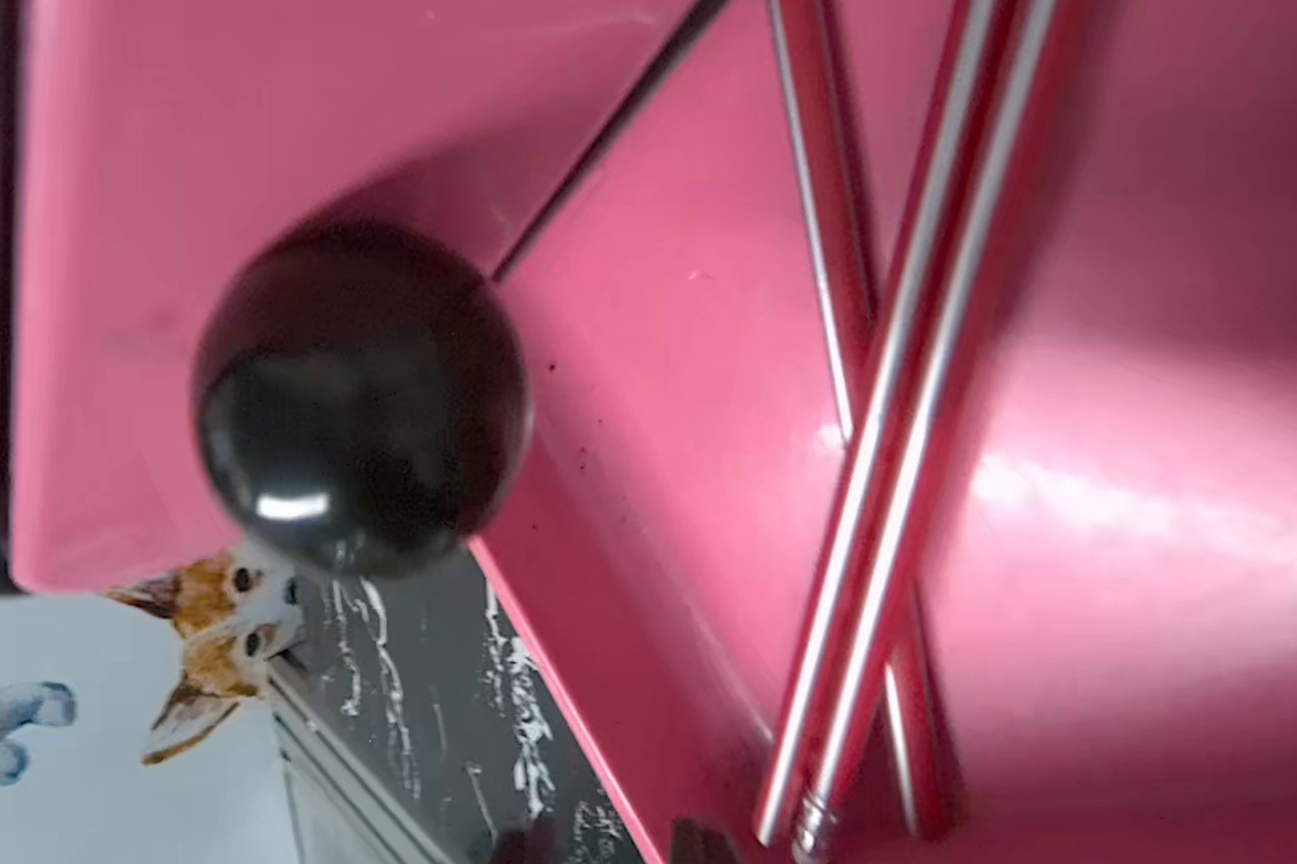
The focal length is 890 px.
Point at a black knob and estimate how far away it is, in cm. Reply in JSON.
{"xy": [364, 398], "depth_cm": 7.3}
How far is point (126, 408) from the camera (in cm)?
9.4
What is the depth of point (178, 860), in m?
0.619
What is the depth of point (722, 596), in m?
0.178
